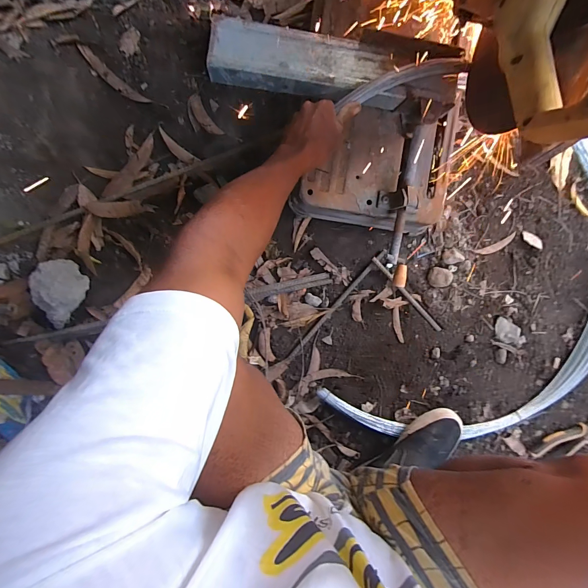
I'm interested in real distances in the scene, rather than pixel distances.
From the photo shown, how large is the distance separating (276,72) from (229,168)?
0.195m

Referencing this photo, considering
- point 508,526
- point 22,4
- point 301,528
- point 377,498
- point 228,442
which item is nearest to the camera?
point 301,528

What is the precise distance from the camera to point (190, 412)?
0.196 m

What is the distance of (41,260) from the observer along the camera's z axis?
1.897 ft

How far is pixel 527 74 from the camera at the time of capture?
0.278 meters

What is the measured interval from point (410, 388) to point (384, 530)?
11.76 inches

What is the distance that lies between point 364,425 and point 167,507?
22.04 inches

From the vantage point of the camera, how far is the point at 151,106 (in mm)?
593

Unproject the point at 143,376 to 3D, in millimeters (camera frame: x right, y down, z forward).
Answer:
(-88, 48, 185)

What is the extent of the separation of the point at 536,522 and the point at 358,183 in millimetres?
505

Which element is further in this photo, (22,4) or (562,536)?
(22,4)

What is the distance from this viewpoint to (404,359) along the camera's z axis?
665mm

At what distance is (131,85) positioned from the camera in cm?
58.8

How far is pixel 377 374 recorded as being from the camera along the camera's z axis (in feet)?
2.185

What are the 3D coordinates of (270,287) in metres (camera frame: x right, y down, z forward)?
(-0.048, -0.012, 0.640)

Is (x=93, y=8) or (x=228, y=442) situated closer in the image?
(x=228, y=442)

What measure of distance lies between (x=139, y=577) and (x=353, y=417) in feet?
1.803

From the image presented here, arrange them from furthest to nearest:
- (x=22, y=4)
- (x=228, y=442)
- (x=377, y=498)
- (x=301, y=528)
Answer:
(x=22, y=4) > (x=377, y=498) > (x=228, y=442) > (x=301, y=528)

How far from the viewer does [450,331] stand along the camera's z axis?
0.665 m

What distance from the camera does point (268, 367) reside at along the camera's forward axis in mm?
630

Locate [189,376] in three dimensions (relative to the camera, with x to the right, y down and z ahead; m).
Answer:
(-0.067, 0.053, 0.204)

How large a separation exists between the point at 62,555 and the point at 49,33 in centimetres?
79.9

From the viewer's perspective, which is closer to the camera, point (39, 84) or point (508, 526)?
point (508, 526)
